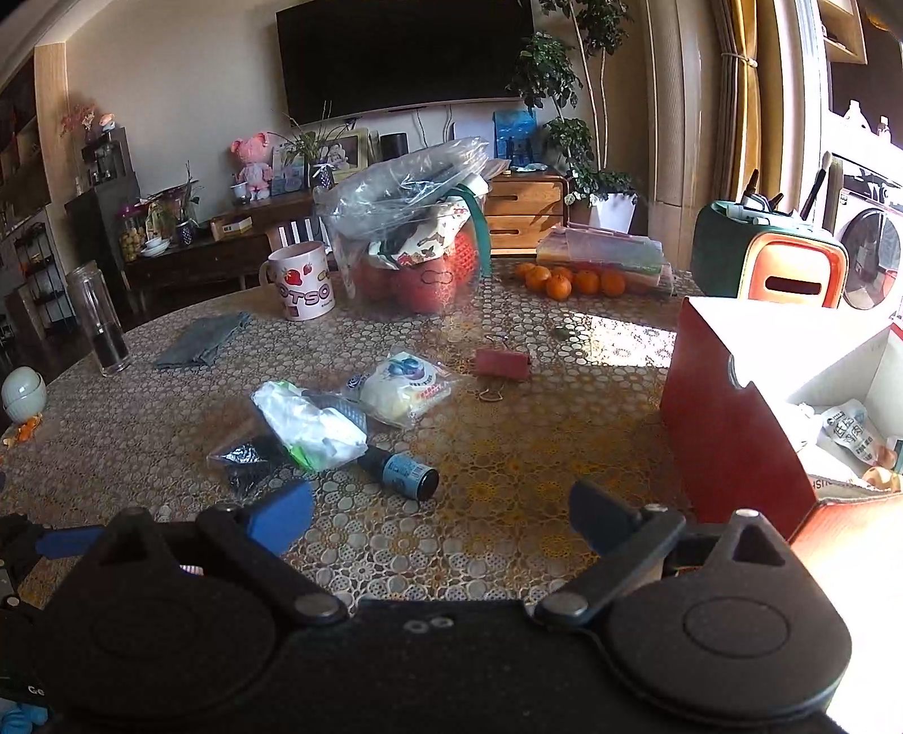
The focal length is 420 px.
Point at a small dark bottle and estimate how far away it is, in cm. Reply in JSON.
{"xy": [415, 480], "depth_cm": 27.2}
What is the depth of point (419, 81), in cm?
151.0
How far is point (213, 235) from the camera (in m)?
1.775
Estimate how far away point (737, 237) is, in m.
0.357
